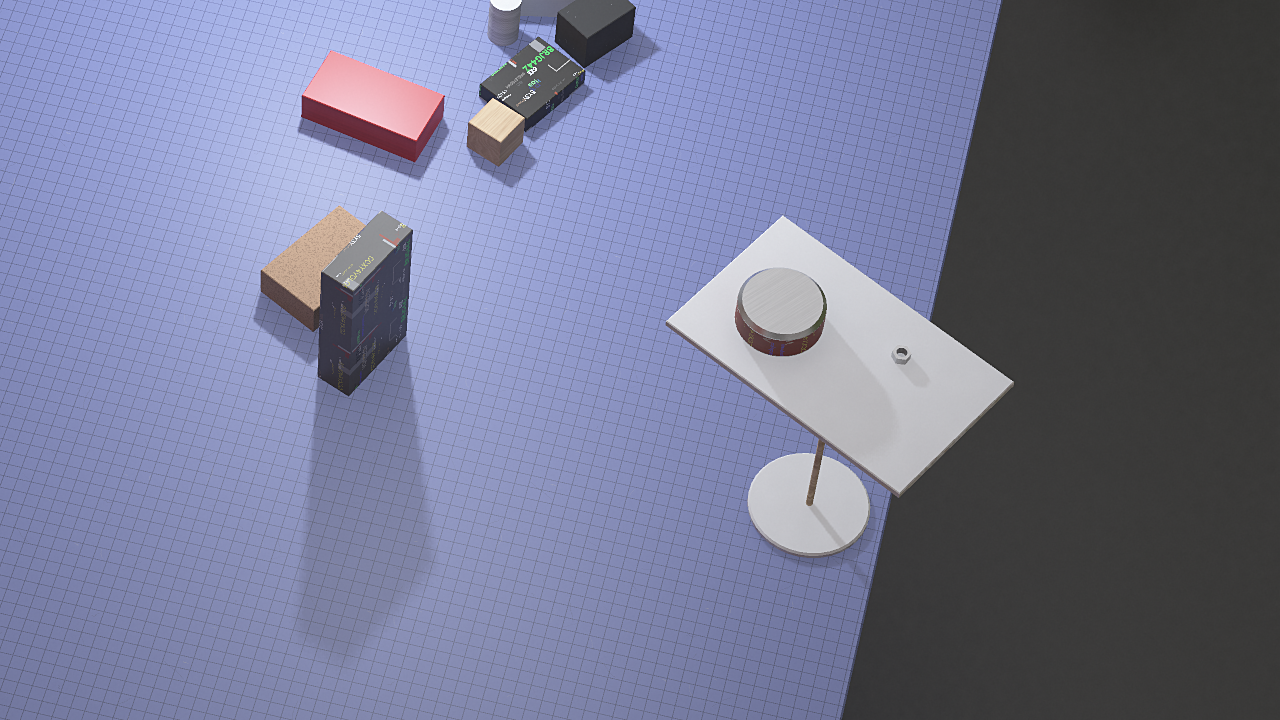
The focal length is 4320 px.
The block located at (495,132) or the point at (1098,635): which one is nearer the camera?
the block located at (495,132)
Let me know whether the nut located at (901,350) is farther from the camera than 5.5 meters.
nope
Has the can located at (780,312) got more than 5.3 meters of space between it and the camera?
nope
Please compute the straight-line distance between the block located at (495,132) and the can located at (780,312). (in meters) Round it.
approx. 0.5 meters
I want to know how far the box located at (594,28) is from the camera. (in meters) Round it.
approx. 4.6 meters
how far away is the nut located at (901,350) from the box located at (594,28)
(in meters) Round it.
approx. 0.7 meters
